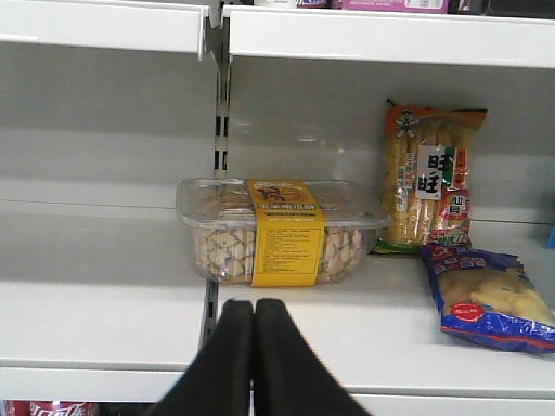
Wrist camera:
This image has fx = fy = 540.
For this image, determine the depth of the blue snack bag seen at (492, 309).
52.2 centimeters
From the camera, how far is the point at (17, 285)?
57.6 centimeters
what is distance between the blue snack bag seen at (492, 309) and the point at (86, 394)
37.8 centimeters
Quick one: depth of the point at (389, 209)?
70.9 centimeters
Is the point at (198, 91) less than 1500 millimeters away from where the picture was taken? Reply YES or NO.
YES
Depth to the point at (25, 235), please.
69.7 centimeters
